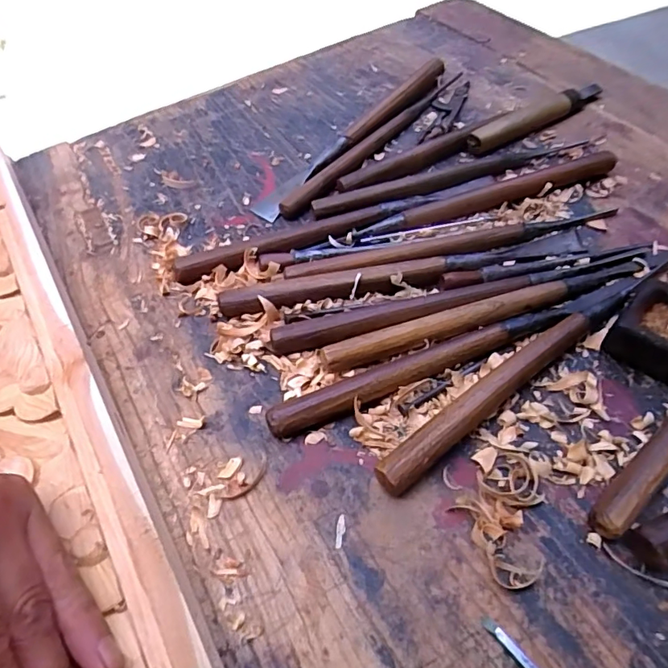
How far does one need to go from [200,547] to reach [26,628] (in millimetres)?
81

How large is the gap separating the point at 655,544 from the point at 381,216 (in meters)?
0.262

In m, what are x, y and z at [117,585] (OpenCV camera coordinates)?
(-0.094, 0.109, 0.220)

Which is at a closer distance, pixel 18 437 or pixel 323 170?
pixel 18 437

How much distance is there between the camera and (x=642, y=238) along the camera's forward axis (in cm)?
36.1

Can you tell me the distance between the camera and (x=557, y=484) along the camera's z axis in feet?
0.850

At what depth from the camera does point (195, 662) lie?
7.87 inches

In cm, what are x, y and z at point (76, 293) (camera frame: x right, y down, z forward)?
(-18.6, -2.9, 36.7)

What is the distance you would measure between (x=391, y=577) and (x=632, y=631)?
0.105 meters

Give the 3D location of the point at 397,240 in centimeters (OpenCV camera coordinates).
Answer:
(4.7, -6.9, 37.5)

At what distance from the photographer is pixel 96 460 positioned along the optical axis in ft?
0.842

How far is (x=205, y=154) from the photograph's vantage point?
47.1 centimetres

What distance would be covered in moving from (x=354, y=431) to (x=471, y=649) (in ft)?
0.374

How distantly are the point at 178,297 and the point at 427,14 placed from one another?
19.87 inches

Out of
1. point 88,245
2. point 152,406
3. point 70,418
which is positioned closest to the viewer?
point 70,418

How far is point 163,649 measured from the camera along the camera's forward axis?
20.4cm

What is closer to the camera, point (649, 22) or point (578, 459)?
point (578, 459)

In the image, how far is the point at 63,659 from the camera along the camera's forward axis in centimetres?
19.0

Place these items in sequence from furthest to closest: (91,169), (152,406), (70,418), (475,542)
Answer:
(91,169), (152,406), (70,418), (475,542)

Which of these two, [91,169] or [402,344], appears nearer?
[402,344]

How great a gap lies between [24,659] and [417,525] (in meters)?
0.169

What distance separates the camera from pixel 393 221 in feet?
1.241

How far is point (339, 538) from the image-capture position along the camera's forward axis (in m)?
0.251
